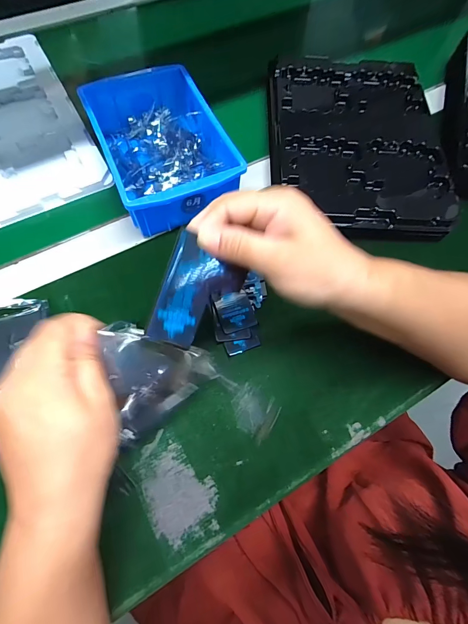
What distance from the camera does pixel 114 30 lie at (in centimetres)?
58.5

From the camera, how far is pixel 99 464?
0.188 m

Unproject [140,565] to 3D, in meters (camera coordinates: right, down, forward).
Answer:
(-0.076, 0.205, 0.260)

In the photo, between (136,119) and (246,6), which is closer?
(136,119)

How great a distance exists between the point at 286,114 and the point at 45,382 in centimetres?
46.9

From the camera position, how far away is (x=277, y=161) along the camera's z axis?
413 mm

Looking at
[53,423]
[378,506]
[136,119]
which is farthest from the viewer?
[136,119]

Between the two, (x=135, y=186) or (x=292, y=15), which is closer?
(x=135, y=186)

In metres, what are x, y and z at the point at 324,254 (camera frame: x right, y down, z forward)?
(0.055, -0.035, 0.196)

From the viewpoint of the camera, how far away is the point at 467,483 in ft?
0.831

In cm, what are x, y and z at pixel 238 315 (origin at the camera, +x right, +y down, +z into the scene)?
(0.5, 0.4, 32.4)

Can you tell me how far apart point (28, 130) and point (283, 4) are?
643 mm

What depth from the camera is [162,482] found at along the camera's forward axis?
10.90 inches

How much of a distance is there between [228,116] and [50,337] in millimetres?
443

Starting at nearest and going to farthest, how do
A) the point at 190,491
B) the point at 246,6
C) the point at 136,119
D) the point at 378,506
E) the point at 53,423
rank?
the point at 53,423
the point at 378,506
the point at 190,491
the point at 136,119
the point at 246,6

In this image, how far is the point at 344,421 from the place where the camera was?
30.1 centimetres

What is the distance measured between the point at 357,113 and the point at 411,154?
91 millimetres

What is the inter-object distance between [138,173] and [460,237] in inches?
17.05

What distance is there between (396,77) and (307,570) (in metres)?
0.603

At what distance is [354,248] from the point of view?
0.212 meters

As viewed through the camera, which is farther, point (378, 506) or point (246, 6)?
point (246, 6)

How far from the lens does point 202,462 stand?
0.932 ft

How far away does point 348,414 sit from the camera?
0.303 m
